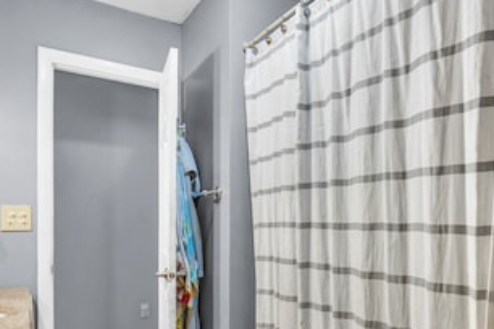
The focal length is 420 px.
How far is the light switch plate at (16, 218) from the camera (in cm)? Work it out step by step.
Endpoints: (0, 218), (32, 218)
Real span ≈ 18.6 cm
Span in the image = 32 − 0 = 32 px
Distance from the camera = focal length × real span ÷ span in the image = 420 × 18.6 ÷ 32 = 244.1 cm
